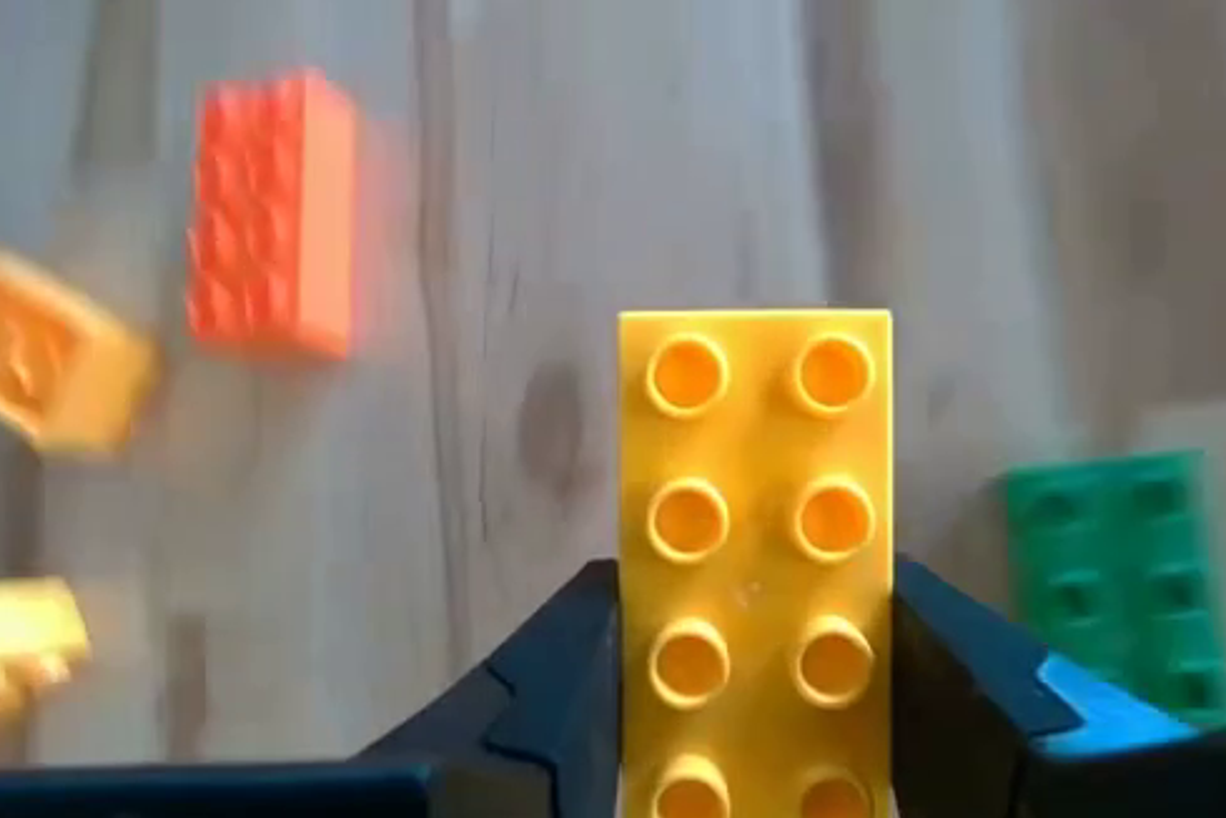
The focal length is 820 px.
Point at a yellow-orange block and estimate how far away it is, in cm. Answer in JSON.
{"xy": [755, 387], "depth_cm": 9.0}
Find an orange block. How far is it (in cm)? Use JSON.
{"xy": [272, 302], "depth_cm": 19.2}
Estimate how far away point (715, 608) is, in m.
0.09
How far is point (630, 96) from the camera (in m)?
0.20
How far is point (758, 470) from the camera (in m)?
0.09
